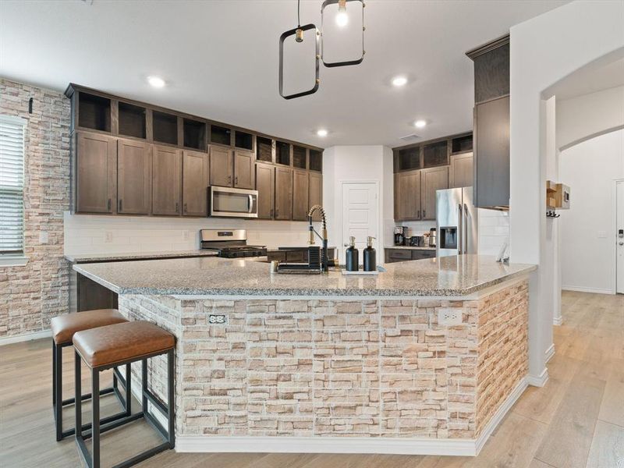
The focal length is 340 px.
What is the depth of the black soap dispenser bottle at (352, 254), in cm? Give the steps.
Edge pixels: (352, 236), (352, 271)
True size ≈ 21.3 cm
Size in pixels = 271 - 236 = 35 px
Distance from the camera = focal length * true size / size in pixels = 340 * 21.3 / 35 = 206.9 cm
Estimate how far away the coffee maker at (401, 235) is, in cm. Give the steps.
Edge pixels: (400, 225), (400, 245)
True size ≈ 37.0 cm
Size in pixels = 245 - 225 = 20 px
Distance from the camera = focal length * true size / size in pixels = 340 * 37.0 / 20 = 629.0 cm
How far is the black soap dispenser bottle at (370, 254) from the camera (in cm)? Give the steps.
Edge pixels: (369, 236), (369, 271)
True size ≈ 21.5 cm
Size in pixels = 271 - 236 = 35 px
Distance from the camera = focal length * true size / size in pixels = 340 * 21.5 / 35 = 208.9 cm
